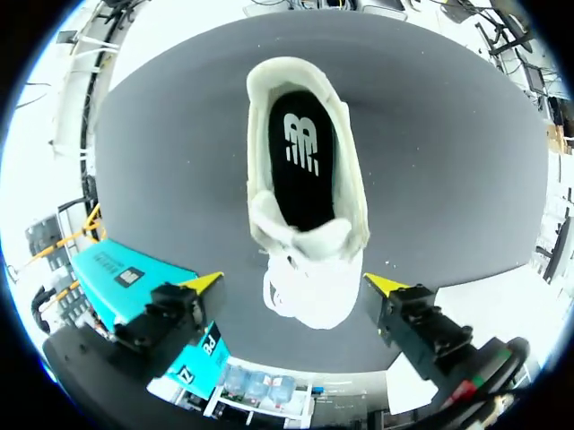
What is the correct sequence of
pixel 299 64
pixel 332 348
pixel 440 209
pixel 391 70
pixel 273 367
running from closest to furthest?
1. pixel 299 64
2. pixel 391 70
3. pixel 440 209
4. pixel 332 348
5. pixel 273 367

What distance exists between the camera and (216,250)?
26.4cm

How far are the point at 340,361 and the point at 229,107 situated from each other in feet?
1.651

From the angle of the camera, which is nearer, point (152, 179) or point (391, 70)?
point (391, 70)

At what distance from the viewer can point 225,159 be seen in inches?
8.71

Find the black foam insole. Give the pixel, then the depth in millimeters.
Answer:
(300, 165), 169 millimeters

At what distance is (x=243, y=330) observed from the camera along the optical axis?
31.5 centimetres

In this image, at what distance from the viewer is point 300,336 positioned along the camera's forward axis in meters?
0.292

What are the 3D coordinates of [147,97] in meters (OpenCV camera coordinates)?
(-0.252, -0.201, 0.213)

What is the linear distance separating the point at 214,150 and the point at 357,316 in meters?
0.325

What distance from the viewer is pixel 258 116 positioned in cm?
11.8

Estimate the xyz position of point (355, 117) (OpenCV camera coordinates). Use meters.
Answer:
(0.071, -0.103, 0.182)

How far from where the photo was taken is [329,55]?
0.163 m

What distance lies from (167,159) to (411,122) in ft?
1.106

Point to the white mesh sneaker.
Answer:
(309, 260)

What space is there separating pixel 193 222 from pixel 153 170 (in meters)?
0.117

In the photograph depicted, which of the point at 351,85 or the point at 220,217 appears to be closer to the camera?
the point at 351,85

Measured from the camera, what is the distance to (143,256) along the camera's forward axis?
303 millimetres

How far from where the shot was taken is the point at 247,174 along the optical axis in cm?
22.2
